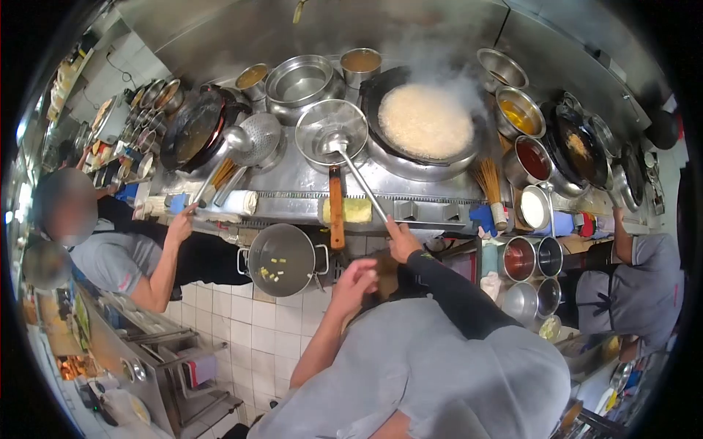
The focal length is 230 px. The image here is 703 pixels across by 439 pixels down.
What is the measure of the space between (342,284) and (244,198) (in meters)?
0.50

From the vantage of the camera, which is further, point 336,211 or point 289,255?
point 289,255

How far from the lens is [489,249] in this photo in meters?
0.68

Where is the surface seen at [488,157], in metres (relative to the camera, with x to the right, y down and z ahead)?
(0.535, -0.240, 0.740)

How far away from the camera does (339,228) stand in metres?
0.65

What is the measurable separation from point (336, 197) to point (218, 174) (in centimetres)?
50.1

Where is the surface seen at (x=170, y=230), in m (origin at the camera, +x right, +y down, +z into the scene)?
(-0.578, 0.036, 0.546)

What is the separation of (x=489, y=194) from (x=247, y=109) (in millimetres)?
1132

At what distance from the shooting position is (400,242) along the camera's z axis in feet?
2.01

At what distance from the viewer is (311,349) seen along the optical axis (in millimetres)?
440

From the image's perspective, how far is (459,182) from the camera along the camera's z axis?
2.690 ft

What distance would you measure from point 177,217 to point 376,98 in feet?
2.69

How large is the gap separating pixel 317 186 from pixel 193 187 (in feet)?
2.22

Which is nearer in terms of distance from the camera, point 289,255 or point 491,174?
point 491,174

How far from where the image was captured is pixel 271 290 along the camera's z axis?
89.7cm

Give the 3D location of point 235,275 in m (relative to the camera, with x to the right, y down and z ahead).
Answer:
(-0.560, 0.271, 0.953)

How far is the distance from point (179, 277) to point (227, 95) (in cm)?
88.5

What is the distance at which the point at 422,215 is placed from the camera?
71.4 centimetres

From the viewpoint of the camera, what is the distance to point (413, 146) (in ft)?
2.32

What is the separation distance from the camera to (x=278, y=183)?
91.5 cm
